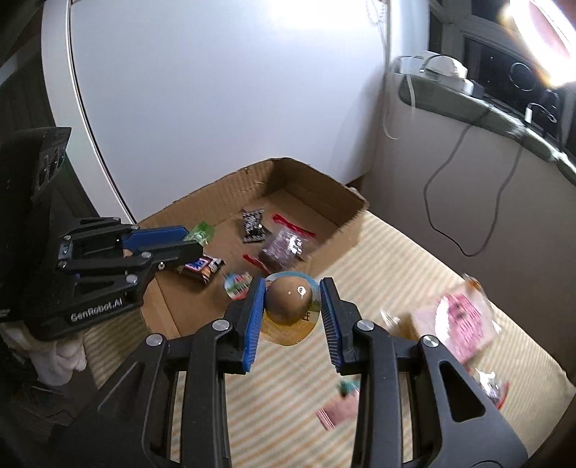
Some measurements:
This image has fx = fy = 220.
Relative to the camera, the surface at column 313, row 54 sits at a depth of 29.9cm.
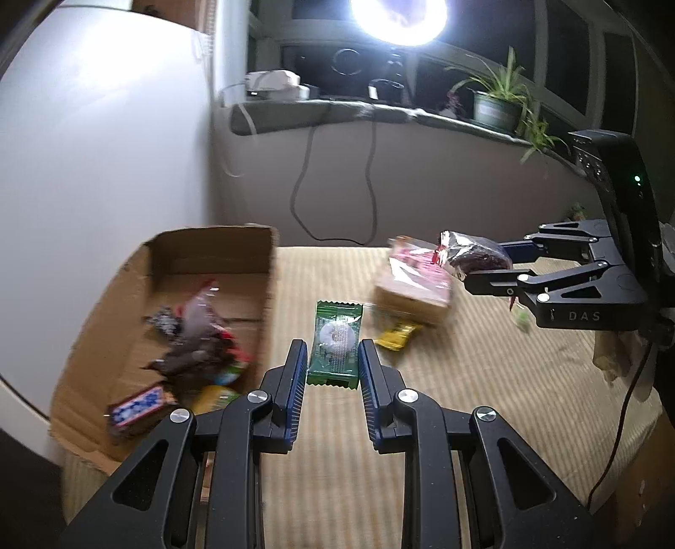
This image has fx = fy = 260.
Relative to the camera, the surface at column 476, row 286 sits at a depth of 16.9cm.
